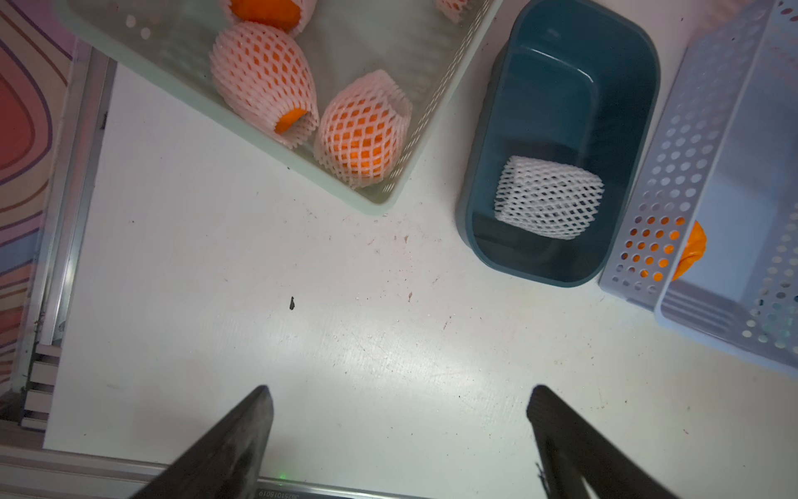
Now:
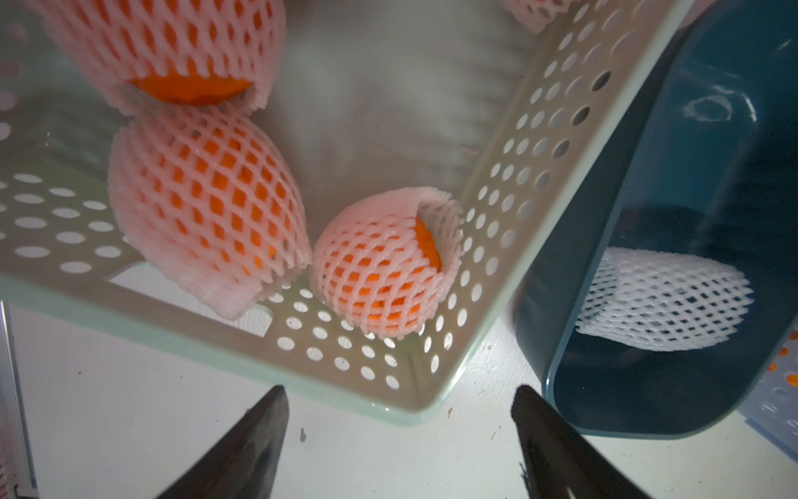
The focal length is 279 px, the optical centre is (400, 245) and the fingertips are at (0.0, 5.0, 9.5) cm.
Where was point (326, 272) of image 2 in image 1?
[326, 129]
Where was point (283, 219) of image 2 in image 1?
[305, 89]
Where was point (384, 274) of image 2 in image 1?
[367, 117]
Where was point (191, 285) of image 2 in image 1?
[255, 110]
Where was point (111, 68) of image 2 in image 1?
out of view
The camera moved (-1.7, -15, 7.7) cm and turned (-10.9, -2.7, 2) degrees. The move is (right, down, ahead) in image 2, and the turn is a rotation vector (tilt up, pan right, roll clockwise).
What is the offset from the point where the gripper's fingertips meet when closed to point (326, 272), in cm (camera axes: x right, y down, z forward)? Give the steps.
Same point in image 1: (326, 129)
Lens distortion: small
Without the rotation = (326, 129) rotated by (10.9, 2.7, -2) degrees = (328, 65)
Disparity in y = 65 - 272 = -207 px
Pixels from centre = 65 - 245 = -180 px
Depth = (focal length * move down - pixels from centre * move ahead) / disparity = (279 * (-15) - (-180) * 7.7) / (-207) = (-4185 - (-1386)) / (-207) = -2799 / (-207) = 13.5 cm
Right of the camera = (x - centre x) * depth / focal length = (326 - 400) * 13.5 / 279 = -3.6 cm
Down from the camera = (y - centre y) * depth / focal length = (272 - 245) * 13.5 / 279 = 1.3 cm
Offset = (right, down, depth) - fingertips = (-3.6, 1.3, 13.5) - (0.0, 5.0, 9.5) = (-3.6, -3.7, 4.0) cm
Between the fingers? no
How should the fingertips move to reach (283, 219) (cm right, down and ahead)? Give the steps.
Same point in image 1: (305, 89)
Lens distortion: small, but non-square pixels can throw off triangulation
Depth ~ 12.8 cm
Right of the camera = (x - centre x) * depth / focal length = (283 - 400) * 12.8 / 279 = -5.4 cm
Down from the camera = (y - centre y) * depth / focal length = (219 - 245) * 12.8 / 279 = -1.2 cm
Offset = (right, down, depth) - fingertips = (-5.4, -1.2, 12.8) - (0.0, 5.0, 9.5) = (-5.4, -6.2, 3.3) cm
Between the fingers? no
